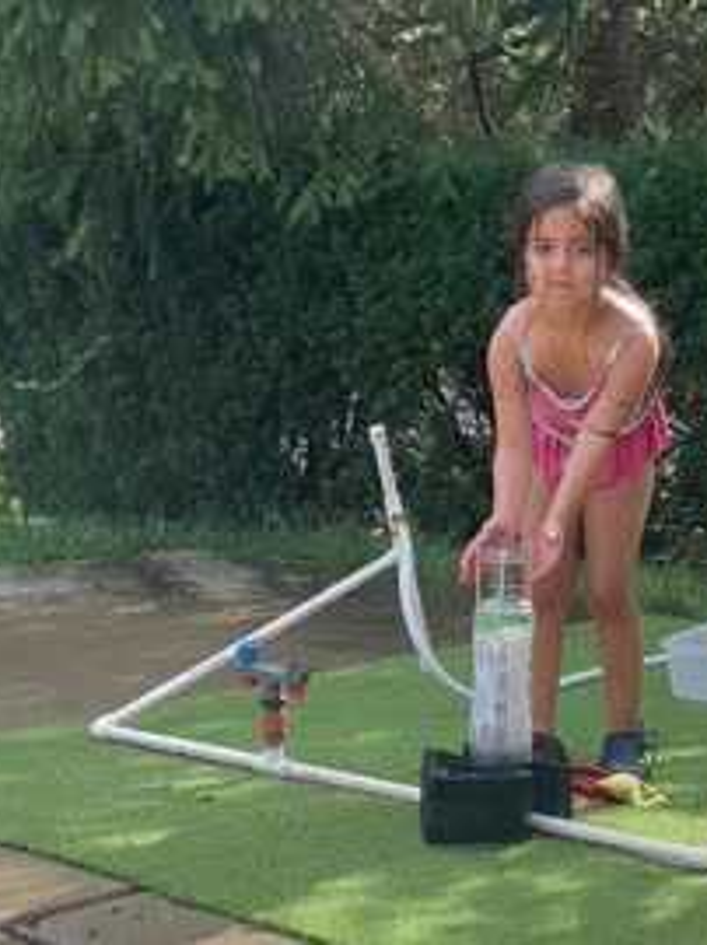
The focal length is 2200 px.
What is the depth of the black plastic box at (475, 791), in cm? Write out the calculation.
Endpoints: (420, 796), (532, 796)
Real size ≈ 25.1 cm
Apparent size = 532 - 420 = 112 px
Distance from the camera = focal length * real size / apparent size = 2200 * 25.1 / 112 = 493.0 cm
